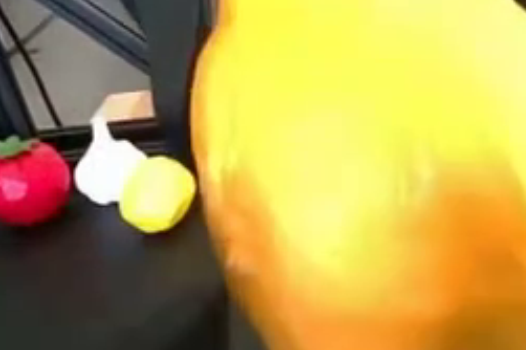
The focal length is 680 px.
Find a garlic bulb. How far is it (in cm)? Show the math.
Location: (112, 160)
Edge pixels: (85, 194), (118, 141)
Size in the image = sqrt((118 - 85)^2 + (194 - 141)^2) = 62 px
True size: about 5.1 cm
Depth = focal length * true size / size in the image = 680 * 5.1 / 62 = 55.9 cm
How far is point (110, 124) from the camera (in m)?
0.637
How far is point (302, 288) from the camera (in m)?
0.074
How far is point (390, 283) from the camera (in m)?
0.072
